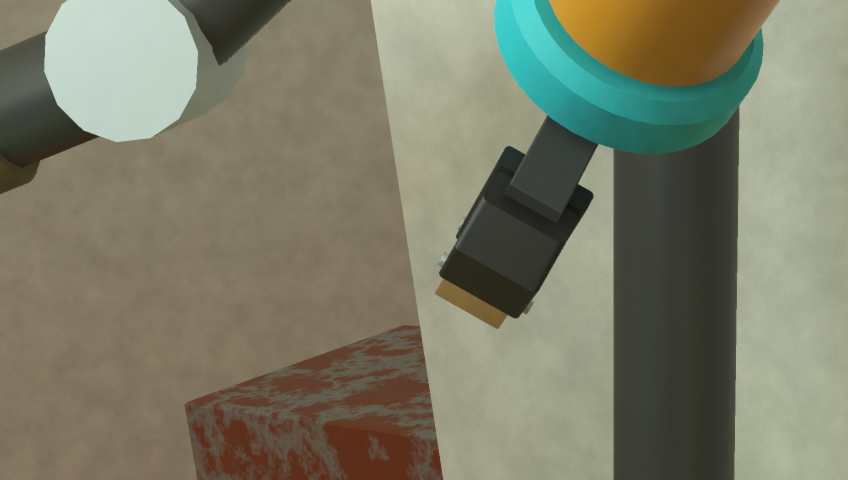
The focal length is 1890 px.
Q: At what distance from the camera does the spot at (348, 129) appear? Use a full sentence.
A: The camera sees the spot at (348, 129) at a depth of 3853 millimetres.
Q: At what distance from the camera does the spot at (63, 59) appear? Use a full sentence.
A: The camera sees the spot at (63, 59) at a depth of 748 millimetres.
Q: At what distance from the camera does the spot at (772, 3) appear? Use a full sentence.
A: The camera sees the spot at (772, 3) at a depth of 514 millimetres.
Q: At what distance from the camera does the spot at (767, 440) appear? Use a full sentence.
A: The camera sees the spot at (767, 440) at a depth of 1000 millimetres.
Q: At what distance from the camera does the spot at (527, 368) appear? Use a full sentence.
A: The camera sees the spot at (527, 368) at a depth of 1117 millimetres.
